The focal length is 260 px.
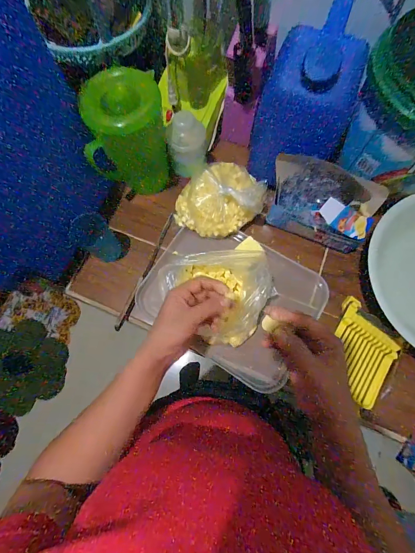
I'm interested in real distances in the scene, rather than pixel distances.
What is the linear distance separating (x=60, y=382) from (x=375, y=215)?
0.65 m

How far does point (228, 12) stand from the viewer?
1.468 ft

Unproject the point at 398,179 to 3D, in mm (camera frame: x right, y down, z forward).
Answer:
(310, -158, 429)

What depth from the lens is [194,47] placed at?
1.574 ft

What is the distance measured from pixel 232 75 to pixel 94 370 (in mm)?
742

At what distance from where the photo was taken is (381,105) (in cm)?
39.7

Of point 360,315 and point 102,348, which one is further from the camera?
point 102,348

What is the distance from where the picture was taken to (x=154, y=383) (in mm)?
341

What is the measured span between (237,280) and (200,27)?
0.45 metres

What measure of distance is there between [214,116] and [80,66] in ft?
0.83

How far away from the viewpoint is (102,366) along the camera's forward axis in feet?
2.32

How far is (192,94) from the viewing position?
0.53m

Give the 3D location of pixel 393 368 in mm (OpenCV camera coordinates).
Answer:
(318, 157, 453)

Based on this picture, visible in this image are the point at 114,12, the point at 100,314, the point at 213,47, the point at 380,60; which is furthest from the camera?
the point at 100,314

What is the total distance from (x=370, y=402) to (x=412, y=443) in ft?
0.32

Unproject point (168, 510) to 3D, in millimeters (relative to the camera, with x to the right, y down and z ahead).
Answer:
(-47, 287, 324)

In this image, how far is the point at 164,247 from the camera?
53.1cm

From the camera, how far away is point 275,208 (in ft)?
1.65

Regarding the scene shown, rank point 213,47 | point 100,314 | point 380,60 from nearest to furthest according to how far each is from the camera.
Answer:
point 380,60
point 213,47
point 100,314

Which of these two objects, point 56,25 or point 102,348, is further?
point 102,348

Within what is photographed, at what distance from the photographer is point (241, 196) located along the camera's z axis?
47.9cm

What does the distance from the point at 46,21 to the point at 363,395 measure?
74.1 centimetres

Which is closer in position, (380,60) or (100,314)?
(380,60)
